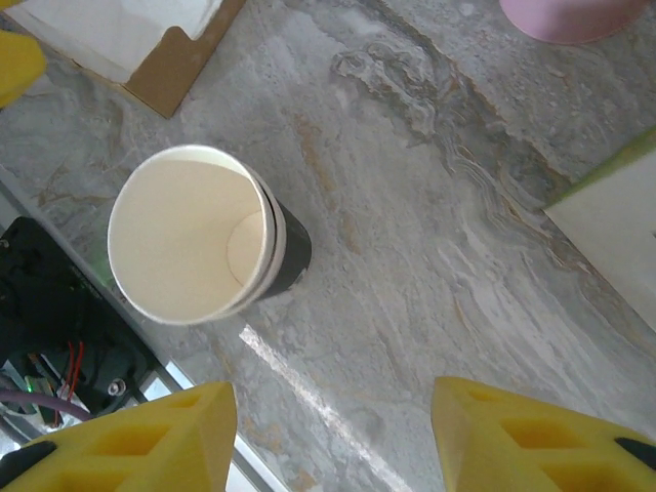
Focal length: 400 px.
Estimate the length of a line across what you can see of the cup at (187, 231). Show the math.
Physical span ≈ 9.0 cm
Edge pixels: (135, 171), (251, 303)
Span in pixels = √((251 − 135)² + (303 − 171)²) = 176 px
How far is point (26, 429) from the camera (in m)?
0.36
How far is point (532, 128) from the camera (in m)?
0.28
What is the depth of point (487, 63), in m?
0.30
